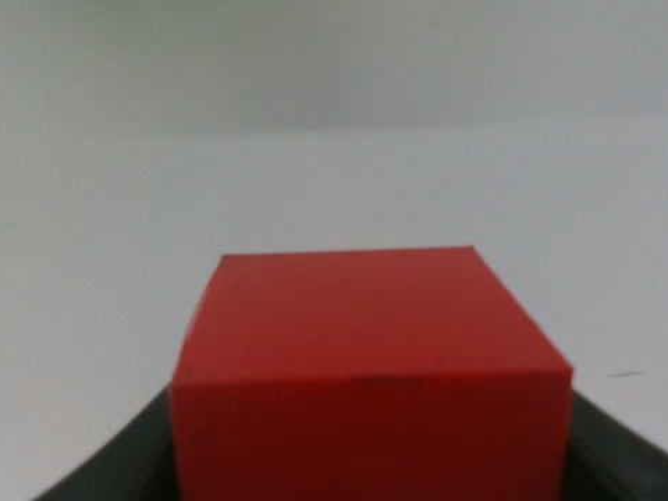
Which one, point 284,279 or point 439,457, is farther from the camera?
point 284,279

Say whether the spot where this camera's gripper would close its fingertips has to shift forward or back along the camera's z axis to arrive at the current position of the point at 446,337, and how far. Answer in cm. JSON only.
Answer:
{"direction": "back", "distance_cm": 3.4}

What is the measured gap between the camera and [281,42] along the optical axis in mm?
181

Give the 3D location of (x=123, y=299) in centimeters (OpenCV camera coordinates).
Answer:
(-6.7, 1.6, 19.9)

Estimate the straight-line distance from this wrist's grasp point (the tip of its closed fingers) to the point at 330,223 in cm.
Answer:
8.5

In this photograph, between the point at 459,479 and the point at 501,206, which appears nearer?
the point at 459,479

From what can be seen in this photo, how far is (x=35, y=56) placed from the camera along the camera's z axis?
0.180 metres

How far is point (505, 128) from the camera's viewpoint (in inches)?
7.46

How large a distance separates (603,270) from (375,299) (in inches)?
5.07

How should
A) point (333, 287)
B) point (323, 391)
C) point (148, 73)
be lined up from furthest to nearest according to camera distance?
point (148, 73) > point (333, 287) > point (323, 391)

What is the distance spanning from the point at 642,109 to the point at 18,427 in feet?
0.725

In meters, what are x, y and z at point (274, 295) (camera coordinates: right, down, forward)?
(-0.009, 0.007, 0.100)

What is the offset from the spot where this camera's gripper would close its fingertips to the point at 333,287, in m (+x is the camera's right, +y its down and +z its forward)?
(-0.003, -0.025, -0.016)

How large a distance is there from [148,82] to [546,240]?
129 millimetres

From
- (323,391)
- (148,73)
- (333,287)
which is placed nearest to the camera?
(323,391)

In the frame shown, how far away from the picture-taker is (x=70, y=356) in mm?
203

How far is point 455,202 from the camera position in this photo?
194 millimetres

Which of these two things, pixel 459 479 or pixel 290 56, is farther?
pixel 290 56

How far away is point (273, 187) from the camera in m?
0.192

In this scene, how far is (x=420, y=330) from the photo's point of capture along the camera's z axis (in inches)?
3.41

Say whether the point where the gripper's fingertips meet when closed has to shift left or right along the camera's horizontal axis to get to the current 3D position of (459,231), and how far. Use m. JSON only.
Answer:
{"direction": "right", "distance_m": 0.036}

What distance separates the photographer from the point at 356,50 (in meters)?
0.182

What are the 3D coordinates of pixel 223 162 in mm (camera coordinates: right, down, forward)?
(-33, -27, 189)

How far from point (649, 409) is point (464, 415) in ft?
0.538

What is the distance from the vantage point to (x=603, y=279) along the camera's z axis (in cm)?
20.1

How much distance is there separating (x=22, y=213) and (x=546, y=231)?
0.160 m

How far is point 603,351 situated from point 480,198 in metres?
0.066
